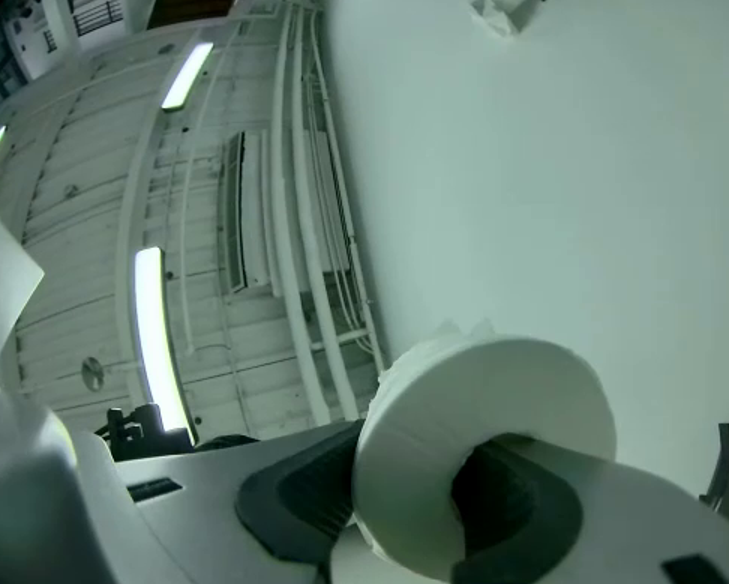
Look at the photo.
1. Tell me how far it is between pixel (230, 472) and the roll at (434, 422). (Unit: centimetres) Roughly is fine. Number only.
5
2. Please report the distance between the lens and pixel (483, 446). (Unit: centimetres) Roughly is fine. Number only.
5
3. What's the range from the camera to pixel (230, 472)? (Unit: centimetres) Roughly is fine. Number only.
4
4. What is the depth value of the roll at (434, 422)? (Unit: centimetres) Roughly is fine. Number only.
5
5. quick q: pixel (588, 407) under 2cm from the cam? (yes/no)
no
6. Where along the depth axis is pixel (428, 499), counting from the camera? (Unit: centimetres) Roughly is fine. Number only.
5
